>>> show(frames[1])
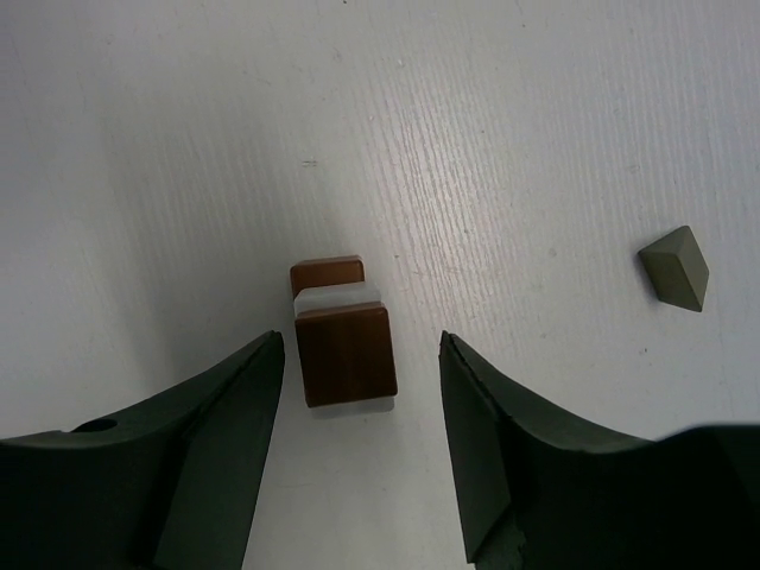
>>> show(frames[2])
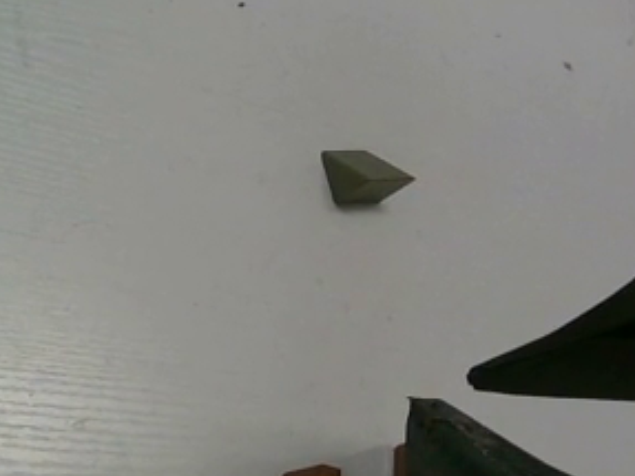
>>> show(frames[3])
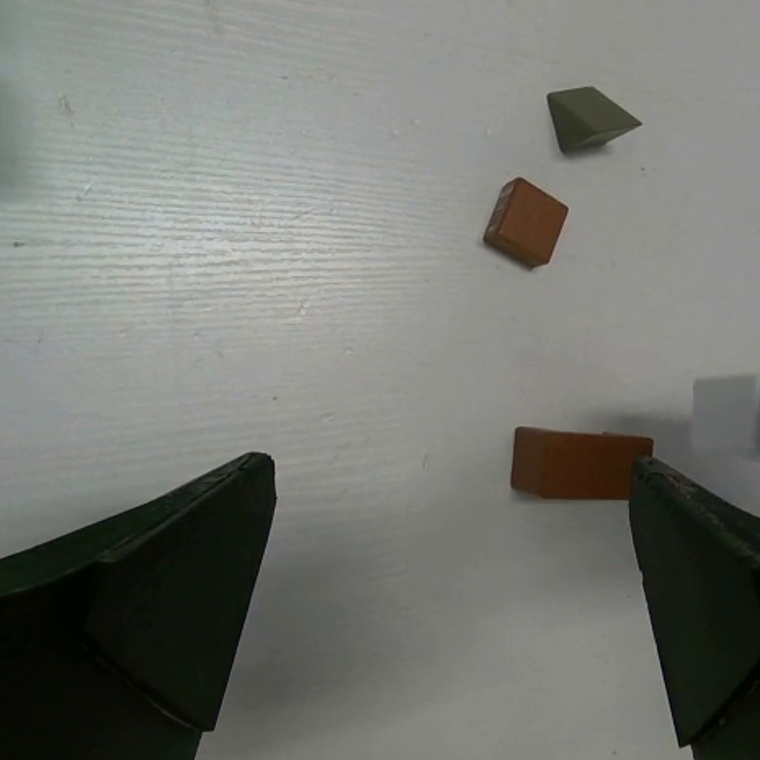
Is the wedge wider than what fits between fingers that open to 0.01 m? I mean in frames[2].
yep

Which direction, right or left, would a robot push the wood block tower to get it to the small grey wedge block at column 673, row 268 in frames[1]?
right

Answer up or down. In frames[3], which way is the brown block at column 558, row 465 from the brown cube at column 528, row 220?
down

